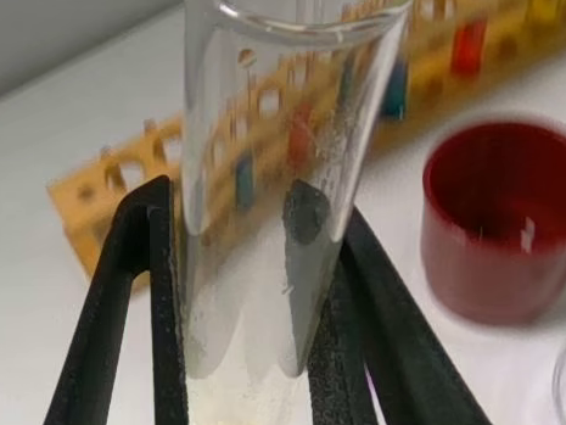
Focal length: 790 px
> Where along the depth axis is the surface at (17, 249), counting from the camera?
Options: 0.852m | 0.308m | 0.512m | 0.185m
0.512m
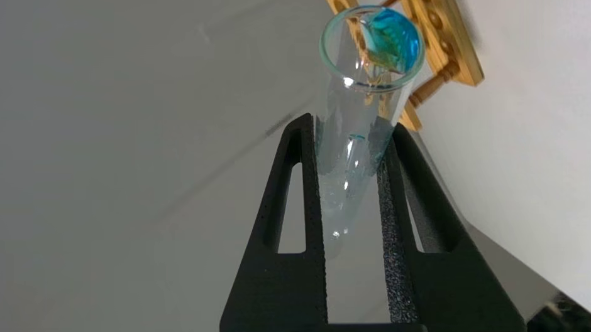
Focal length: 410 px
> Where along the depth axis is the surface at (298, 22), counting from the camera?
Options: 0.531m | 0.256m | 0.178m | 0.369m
0.531m
